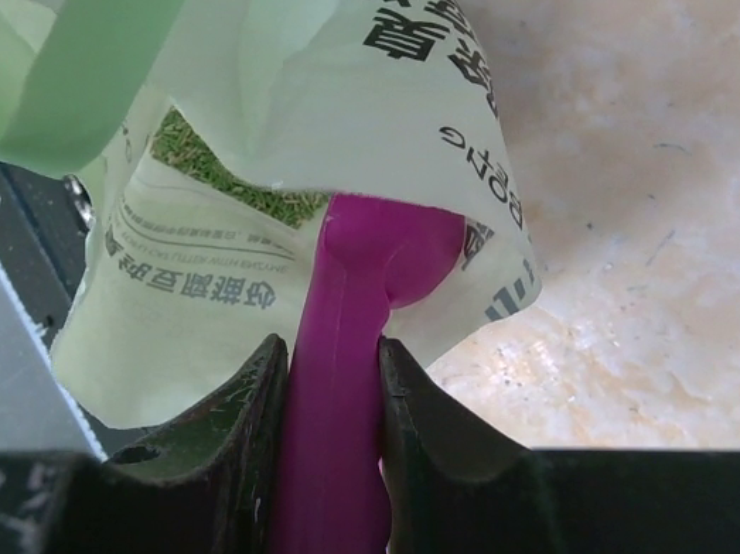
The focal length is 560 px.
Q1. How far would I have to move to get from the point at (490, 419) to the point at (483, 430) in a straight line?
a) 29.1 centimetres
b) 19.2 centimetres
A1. a

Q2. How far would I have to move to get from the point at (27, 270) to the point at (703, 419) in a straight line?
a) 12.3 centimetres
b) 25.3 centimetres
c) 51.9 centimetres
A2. c

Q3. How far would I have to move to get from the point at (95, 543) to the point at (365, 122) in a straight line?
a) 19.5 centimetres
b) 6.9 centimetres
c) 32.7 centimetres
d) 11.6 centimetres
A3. d

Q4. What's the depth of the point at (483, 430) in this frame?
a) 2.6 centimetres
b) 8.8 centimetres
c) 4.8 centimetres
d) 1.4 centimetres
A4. b

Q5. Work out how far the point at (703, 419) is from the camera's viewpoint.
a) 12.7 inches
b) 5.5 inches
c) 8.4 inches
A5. a

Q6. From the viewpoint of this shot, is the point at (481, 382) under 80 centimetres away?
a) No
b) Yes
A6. b

